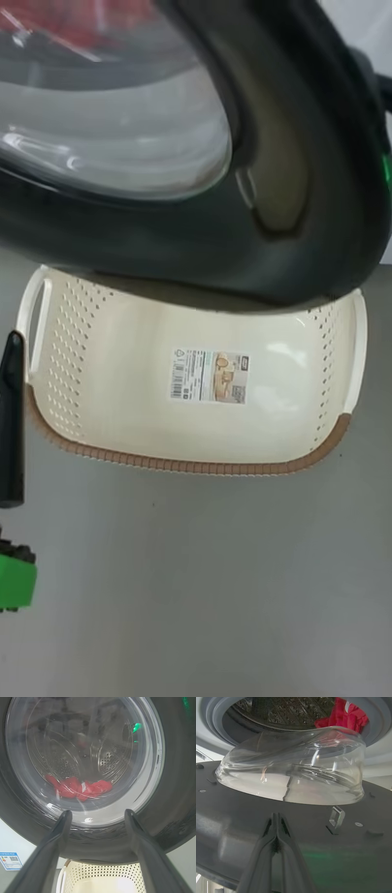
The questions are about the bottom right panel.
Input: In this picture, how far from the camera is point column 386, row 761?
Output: The distance between the lens and point column 386, row 761 is 0.424m.
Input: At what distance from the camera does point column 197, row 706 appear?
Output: The distance from the camera to point column 197, row 706 is 0.171m.
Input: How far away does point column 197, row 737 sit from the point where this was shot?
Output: The picture puts point column 197, row 737 at a depth of 0.265m.
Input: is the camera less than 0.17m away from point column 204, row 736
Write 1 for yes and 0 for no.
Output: 0
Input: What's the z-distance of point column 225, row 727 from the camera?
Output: Point column 225, row 727 appears at a camera distance of 0.236m.
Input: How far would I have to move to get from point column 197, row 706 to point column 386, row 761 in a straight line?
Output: Taking depth into account, point column 197, row 706 and point column 386, row 761 are 0.466m apart.
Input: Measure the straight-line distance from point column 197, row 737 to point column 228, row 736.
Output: The Euclidean distance from point column 197, row 737 to point column 228, row 736 measures 0.080m.
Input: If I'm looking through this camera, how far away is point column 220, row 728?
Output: The estimated depth of point column 220, row 728 from the camera is 0.230m.
